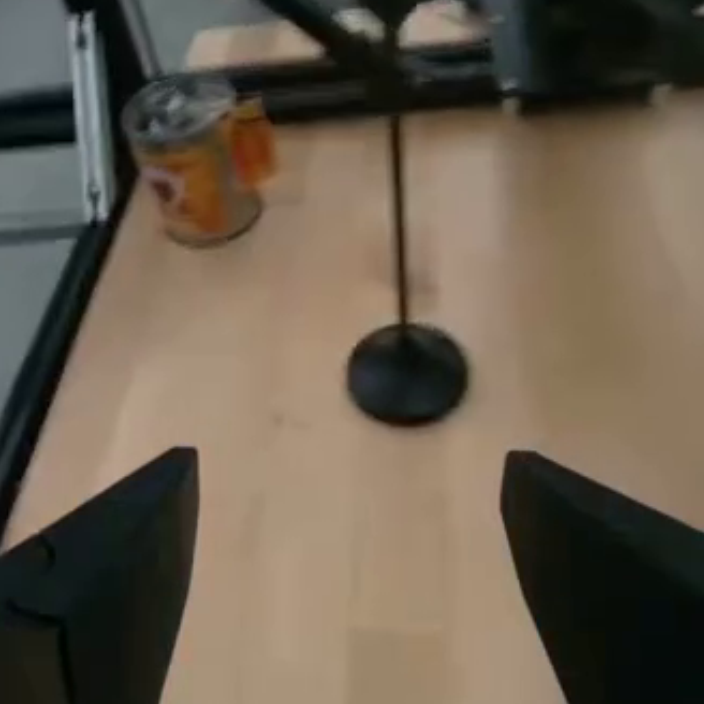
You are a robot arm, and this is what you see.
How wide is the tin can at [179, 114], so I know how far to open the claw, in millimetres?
Approx. 65 millimetres.
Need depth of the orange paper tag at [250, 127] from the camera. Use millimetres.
Approx. 445 millimetres.
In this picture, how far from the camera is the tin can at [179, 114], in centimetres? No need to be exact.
Approx. 44 centimetres.
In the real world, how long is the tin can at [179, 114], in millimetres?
Approx. 112 millimetres.
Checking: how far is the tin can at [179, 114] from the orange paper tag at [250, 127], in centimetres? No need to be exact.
Approx. 5 centimetres.
